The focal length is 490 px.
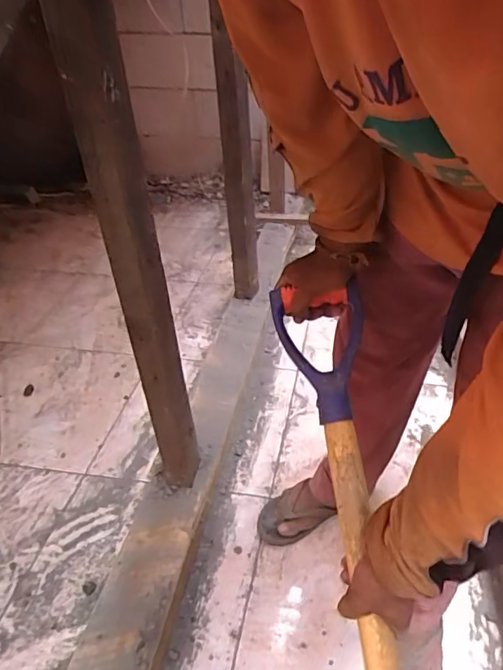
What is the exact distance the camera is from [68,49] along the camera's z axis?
51.5 cm

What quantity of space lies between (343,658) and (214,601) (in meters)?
0.239

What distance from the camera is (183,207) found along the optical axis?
2.216m

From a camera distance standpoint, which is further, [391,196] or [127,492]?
[127,492]

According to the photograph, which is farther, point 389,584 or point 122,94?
point 122,94

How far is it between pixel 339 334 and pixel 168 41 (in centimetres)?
166.8

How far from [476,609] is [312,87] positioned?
849 millimetres

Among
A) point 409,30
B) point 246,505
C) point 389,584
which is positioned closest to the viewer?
point 409,30

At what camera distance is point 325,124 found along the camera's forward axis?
44.8 centimetres

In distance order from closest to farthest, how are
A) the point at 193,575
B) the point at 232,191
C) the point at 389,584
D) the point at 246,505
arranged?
1. the point at 389,584
2. the point at 193,575
3. the point at 246,505
4. the point at 232,191

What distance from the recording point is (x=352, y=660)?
0.741 metres

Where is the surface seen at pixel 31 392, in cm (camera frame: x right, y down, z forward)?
(-55.5, 14.9, 131.3)

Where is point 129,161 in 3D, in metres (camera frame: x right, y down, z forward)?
(-0.139, -0.202, 0.601)

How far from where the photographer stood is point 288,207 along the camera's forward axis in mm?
1991

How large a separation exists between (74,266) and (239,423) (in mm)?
1005

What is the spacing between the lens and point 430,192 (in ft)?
1.625

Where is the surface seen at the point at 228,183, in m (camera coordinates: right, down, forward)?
(-0.050, -0.358, 1.200)

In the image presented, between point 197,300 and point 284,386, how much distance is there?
508mm

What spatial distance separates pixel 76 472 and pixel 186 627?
448 mm

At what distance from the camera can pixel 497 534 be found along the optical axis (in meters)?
0.355

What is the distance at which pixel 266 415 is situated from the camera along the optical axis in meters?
1.209

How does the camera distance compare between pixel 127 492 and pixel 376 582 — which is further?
pixel 127 492

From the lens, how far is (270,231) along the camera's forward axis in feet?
6.006
